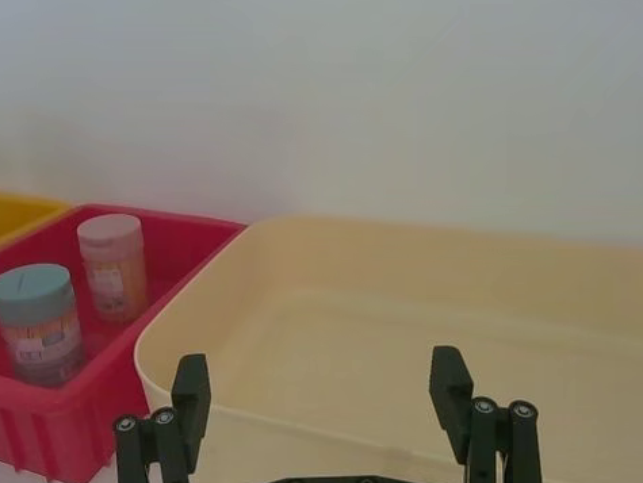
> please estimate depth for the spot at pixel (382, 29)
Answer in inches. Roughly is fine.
16 in
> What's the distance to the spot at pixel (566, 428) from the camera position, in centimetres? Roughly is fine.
34 cm
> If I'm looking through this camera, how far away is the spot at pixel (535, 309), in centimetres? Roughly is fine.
43 cm
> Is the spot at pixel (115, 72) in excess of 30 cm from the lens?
Yep
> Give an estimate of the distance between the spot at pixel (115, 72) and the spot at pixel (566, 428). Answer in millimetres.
448 mm
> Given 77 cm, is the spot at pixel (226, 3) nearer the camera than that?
Yep
